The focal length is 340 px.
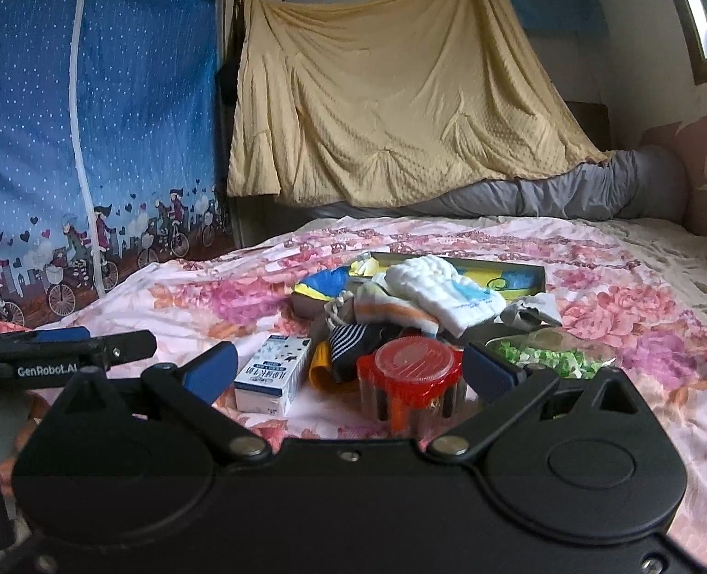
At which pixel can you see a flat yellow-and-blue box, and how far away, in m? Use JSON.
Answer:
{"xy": [506, 274], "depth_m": 0.590}

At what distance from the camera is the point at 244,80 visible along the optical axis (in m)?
1.403

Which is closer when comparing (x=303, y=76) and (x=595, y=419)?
(x=595, y=419)

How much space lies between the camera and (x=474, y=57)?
136.7cm

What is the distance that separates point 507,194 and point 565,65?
1154mm

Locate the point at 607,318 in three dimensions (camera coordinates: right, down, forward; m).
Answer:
(0.397, 0.048, 0.425)

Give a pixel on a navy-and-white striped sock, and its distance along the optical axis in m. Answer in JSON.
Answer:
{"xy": [348, 339], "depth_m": 0.368}

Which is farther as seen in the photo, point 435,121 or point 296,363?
point 435,121

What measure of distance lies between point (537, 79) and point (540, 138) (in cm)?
47.5

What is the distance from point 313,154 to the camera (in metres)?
1.442

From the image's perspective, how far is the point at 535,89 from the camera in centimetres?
122.0

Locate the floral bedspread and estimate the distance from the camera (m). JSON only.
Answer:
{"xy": [631, 281], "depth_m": 0.544}

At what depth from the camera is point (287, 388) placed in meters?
0.328

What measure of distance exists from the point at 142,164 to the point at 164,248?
13.51 inches

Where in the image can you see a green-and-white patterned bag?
(548, 353)

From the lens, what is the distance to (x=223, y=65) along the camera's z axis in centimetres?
143.7

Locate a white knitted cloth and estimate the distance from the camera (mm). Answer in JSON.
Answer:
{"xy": [441, 284], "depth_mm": 387}

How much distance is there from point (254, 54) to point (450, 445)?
75.83 inches

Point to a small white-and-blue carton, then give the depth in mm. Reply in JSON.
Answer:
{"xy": [272, 376], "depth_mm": 336}

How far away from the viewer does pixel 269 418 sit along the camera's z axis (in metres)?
0.321

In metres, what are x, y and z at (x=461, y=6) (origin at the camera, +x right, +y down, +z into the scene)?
(0.583, -1.546, 1.338)

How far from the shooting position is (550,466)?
0.162ft

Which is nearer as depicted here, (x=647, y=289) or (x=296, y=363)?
(x=296, y=363)
